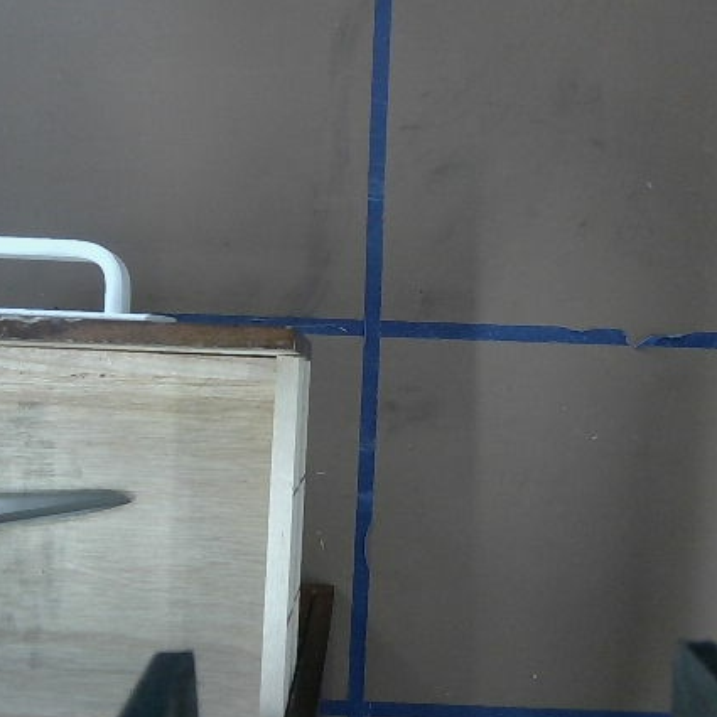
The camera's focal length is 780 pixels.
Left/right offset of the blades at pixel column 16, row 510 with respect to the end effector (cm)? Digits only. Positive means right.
-17
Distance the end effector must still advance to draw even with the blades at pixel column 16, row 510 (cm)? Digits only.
19
